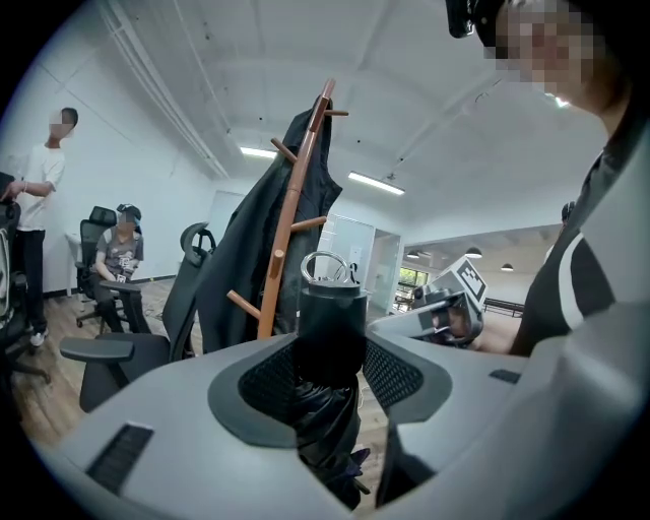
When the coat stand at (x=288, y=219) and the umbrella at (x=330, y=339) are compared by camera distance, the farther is the coat stand.
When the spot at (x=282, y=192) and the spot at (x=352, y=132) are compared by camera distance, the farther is the spot at (x=352, y=132).
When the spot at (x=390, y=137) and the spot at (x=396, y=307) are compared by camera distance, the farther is the spot at (x=396, y=307).
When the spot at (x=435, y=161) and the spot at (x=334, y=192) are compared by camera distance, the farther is the spot at (x=435, y=161).
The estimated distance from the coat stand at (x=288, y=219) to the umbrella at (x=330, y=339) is 0.31 m.
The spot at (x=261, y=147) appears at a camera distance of 2.64 m.
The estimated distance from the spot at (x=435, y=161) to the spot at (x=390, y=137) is 1.15 m.
